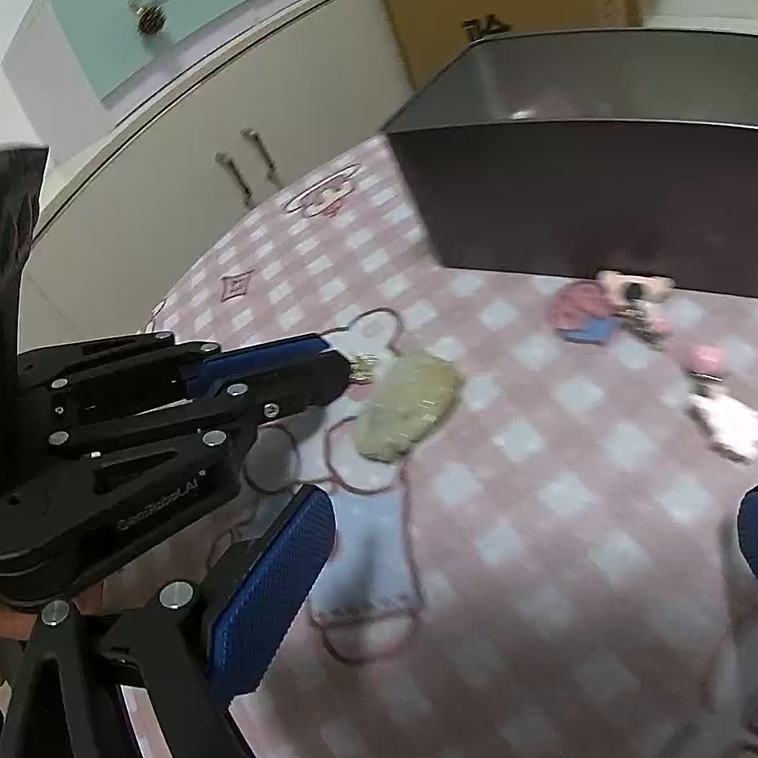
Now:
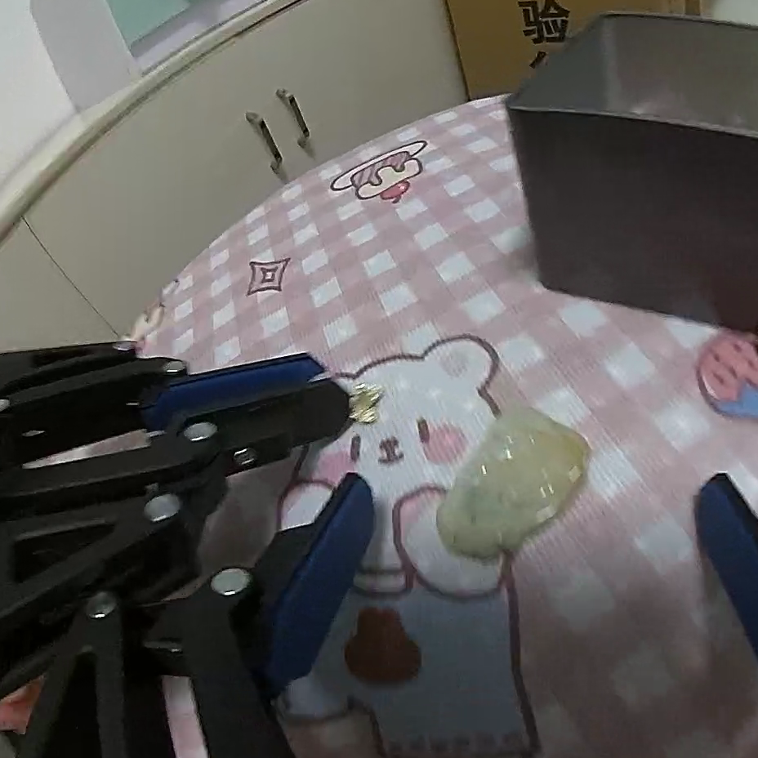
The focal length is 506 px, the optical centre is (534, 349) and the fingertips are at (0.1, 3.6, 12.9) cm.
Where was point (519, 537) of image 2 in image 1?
[410, 442]
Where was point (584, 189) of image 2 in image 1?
[460, 186]
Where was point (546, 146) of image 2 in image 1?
[424, 157]
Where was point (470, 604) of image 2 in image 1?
[376, 495]
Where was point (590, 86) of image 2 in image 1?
[471, 103]
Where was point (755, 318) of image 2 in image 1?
[597, 265]
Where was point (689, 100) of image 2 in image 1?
[569, 99]
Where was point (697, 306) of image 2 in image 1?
[557, 264]
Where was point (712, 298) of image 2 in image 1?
[569, 256]
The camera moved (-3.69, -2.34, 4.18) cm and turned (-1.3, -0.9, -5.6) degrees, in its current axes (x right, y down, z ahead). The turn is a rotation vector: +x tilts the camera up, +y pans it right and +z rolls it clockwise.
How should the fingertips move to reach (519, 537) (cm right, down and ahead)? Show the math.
Same point in image 1: (410, 442)
Lens distortion: small
Corrected for the turn = (410, 442) rotated by (1.3, 0.9, 5.6) degrees = (411, 418)
Parallax in y = 418 - 537 = -119 px
Pixels from centre = 418 - 349 = 69 px
Depth = (focal length * move down - pixels from centre * move ahead) / parallax = (506 * (-2.34) - 69 * 4.18) / (-119) = (-1184.04 - 288.42) / (-119) = -1472.46 / (-119) = 12.4 cm
Right of the camera: about -0.4 cm
Down from the camera: about 4.9 cm
Offset = (right, down, depth) - fingertips = (-0.4, 4.9, 12.4) - (0.1, 3.6, 12.9) = (-0.5, 1.3, -0.5) cm
Would closing now pinch that exact spot? maybe
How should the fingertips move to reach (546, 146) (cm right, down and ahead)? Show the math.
Same point in image 1: (424, 157)
Lens distortion: too large to triangulate
Depth: about 12.4 cm
Right of the camera: about 0.3 cm
Down from the camera: about -5.3 cm
Offset = (right, down, depth) - fingertips = (0.3, -5.3, 12.4) - (0.1, 3.6, 12.9) = (0.2, -8.9, -0.5) cm
Would closing now pinch that exact spot? no
